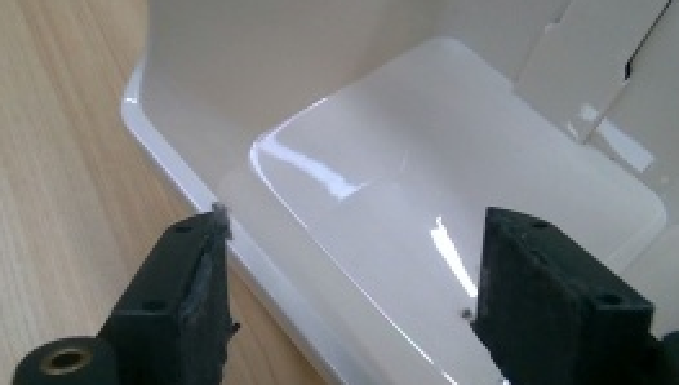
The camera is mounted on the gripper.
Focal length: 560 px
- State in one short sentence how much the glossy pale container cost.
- The photo doesn't show what the container cost, so I can't tell.
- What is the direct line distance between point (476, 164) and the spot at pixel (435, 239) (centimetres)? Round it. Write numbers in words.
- Four centimetres.
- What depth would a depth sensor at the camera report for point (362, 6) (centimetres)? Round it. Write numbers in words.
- Twenty-two centimetres.
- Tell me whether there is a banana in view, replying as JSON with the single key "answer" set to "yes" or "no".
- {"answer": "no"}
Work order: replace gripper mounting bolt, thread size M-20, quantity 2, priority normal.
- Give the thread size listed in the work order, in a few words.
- M-20
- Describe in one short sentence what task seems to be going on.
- The open gripper seems to be positioned over a glossy pale container, perhaps to reach into it or place something there, though the exact task isn't clear.
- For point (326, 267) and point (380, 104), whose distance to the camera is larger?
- Point (380, 104).
